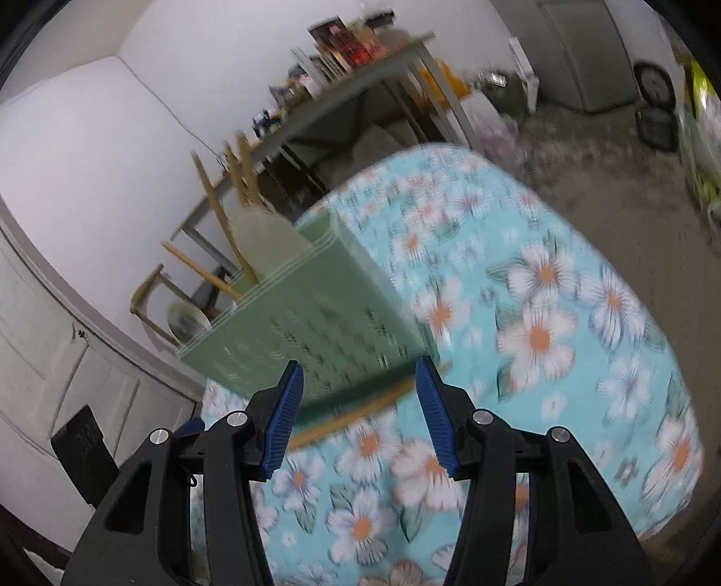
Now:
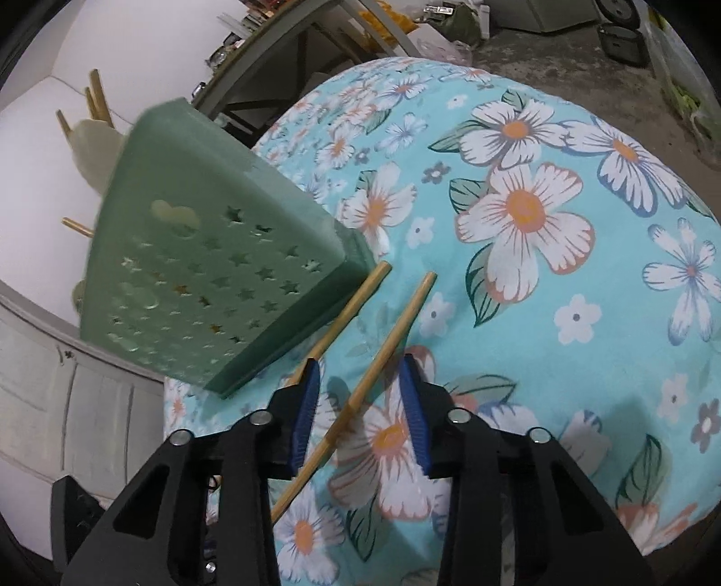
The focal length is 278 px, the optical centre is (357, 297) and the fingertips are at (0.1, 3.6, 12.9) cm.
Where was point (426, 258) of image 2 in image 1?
[474, 358]
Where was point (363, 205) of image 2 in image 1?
[433, 307]
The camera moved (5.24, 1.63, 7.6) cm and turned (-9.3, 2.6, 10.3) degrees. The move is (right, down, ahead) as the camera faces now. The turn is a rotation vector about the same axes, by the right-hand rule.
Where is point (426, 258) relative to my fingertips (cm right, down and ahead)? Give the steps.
In image 1: (474, 358)
Lens distortion: too large to triangulate
Depth by eye ≈ 13.0 cm
Right of the camera = (x - centre x) · depth / focal length = (426 - 357) · 13.0 / 278 = 3.2 cm
Down from the camera = (y - centre y) · depth / focal length = (258 - 297) · 13.0 / 278 = -1.8 cm
Offset = (right, down, depth) - fingertips = (3.2, -1.8, 13.0) - (0.1, 3.6, 12.9) = (3.1, -5.4, 0.1) cm
Between the fingers? no
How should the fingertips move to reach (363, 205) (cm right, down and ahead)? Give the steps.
In image 1: (433, 307)
Lens distortion: small
Without the rotation = (433, 307) rotated by (9.3, -2.6, -10.3) degrees = (417, 249)
Disparity in x = 417 - 363 = 54 px
Pixels from centre = 417 - 357 = 60 px
Depth = (focal length · move right - pixels from centre · move ahead) / disparity = (278 · 5.24 - 60 · 7.6) / 54 = (1456.72 - 456) / 54 = 1000.72 / 54 = 18.5 cm
Right of the camera ≈ 0.5 cm
Down from the camera ≈ -6.4 cm
Offset = (right, down, depth) - fingertips = (0.5, -6.4, 18.5) - (0.1, 3.6, 12.9) = (0.4, -10.0, 5.6) cm
Between the fingers? no
